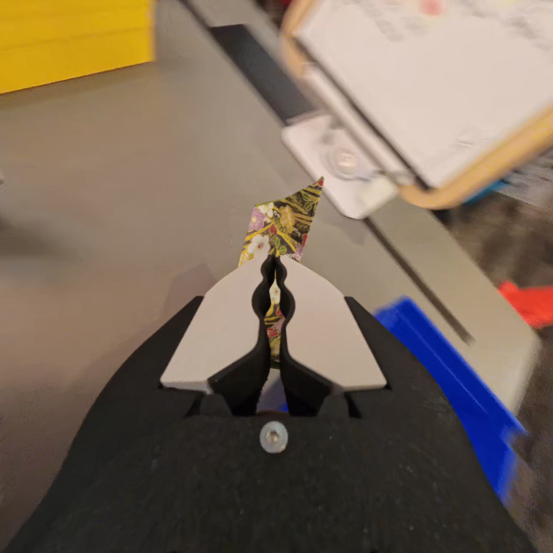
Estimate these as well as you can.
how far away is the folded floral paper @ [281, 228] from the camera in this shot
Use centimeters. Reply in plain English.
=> The folded floral paper @ [281, 228] is at a depth of 15.4 cm.
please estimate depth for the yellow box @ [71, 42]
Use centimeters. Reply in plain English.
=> The z-distance from the camera to the yellow box @ [71, 42] is 31.5 cm.
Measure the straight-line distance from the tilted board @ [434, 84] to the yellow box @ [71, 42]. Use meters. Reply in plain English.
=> The straight-line distance between the tilted board @ [434, 84] and the yellow box @ [71, 42] is 0.475 m.
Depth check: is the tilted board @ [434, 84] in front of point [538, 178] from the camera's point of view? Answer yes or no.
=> yes
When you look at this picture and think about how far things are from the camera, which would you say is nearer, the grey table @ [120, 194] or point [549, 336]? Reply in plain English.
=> Weighing the grey table @ [120, 194] against point [549, 336] for camera distance, the nearer is the grey table @ [120, 194].
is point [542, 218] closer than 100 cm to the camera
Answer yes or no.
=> no
